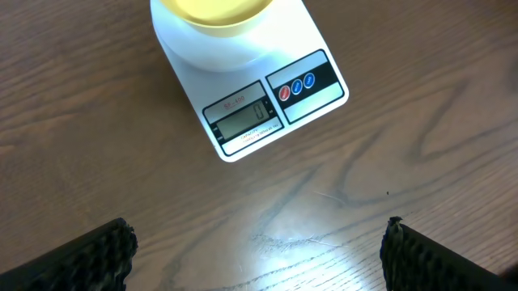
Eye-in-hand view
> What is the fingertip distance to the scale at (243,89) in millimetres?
197 millimetres.
